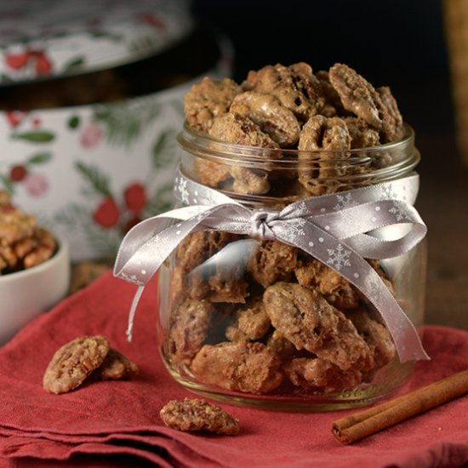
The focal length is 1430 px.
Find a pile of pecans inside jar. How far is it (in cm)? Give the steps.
Position in the image: (276, 277)
Opposite edges: (263, 392), (299, 63)
Size in the image = √((299 − 263)² + (392 − 63)²) = 331 px
Physical size ≈ 12.0 cm
Distance from the camera = focal length × physical size ÷ size in the image = 1430 × 12.0 ÷ 331 = 51.8 cm
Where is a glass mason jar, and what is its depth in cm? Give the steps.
Position in the image: (283, 288)
Opposite edges: (281, 408), (286, 151)
Size in the image = √((286 − 281)² + (408 − 151)²) = 257 px
Physical size ≈ 9.4 cm
Distance from the camera = focal length × physical size ÷ size in the image = 1430 × 9.4 ÷ 257 = 52.3 cm
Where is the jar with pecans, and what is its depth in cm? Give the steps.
Position in the image: (291, 244)
Opposite edges: (286, 408), (296, 65)
Size in the image = √((296 − 286)² + (408 − 65)²) = 343 px
Physical size ≈ 12.4 cm
Distance from the camera = focal length × physical size ÷ size in the image = 1430 × 12.4 ÷ 343 = 51.7 cm
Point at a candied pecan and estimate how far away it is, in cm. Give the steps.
Position in the image: (316, 325)
Opposite edges: (265, 289), (371, 366)
Size in the image = √((371 − 265)² + (366 − 289)²) = 131 px
Physical size ≈ 4.6 cm
Distance from the camera = focal length × physical size ÷ size in the image = 1430 × 4.6 ÷ 131 = 50.2 cm
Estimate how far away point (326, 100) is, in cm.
53.3
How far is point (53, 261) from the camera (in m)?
0.619
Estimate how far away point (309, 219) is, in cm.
51.6
